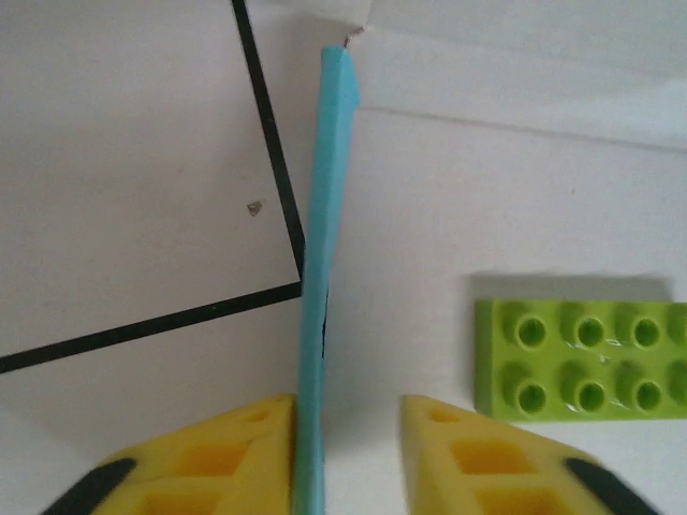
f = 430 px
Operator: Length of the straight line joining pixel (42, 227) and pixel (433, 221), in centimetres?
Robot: about 10.2 centimetres
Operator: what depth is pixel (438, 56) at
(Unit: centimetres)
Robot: about 12.3 centimetres
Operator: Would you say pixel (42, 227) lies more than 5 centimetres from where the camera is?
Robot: yes
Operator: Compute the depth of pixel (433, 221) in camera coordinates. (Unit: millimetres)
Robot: about 120 millimetres
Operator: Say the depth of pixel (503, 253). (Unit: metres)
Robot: about 0.122 metres
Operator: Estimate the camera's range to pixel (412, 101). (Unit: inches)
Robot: about 4.8 inches
